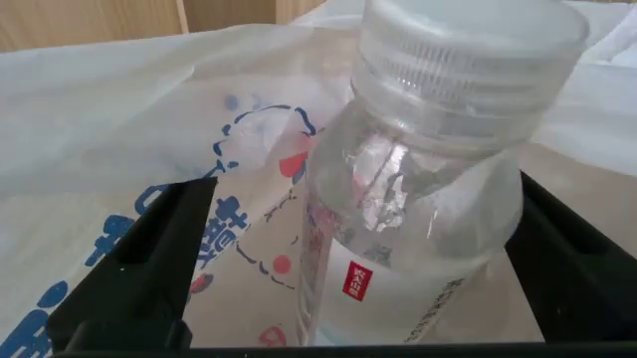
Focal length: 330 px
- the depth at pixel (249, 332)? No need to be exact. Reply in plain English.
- In this image, the depth of pixel (249, 332) is roughly 17 cm.
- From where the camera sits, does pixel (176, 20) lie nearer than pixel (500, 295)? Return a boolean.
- False
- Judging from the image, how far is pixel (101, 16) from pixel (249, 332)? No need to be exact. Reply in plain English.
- Taking depth into account, pixel (101, 16) and pixel (249, 332) are 32 cm apart.
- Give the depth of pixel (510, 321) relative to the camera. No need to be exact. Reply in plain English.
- Judging by eye, pixel (510, 321) is 18 cm from the camera.
